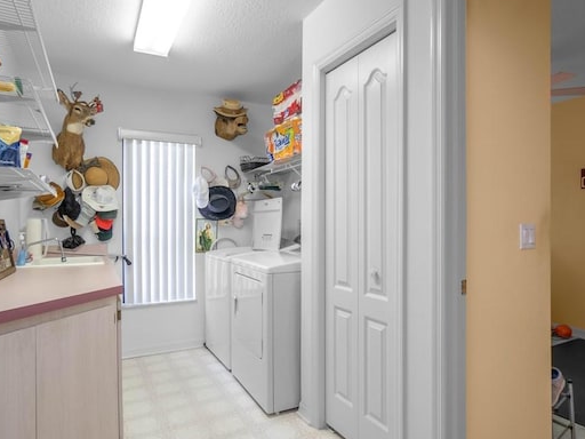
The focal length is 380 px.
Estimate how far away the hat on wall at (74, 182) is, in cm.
327.6
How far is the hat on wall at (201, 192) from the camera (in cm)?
378.1
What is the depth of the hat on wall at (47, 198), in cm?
314.5
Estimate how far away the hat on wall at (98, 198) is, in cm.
336.7
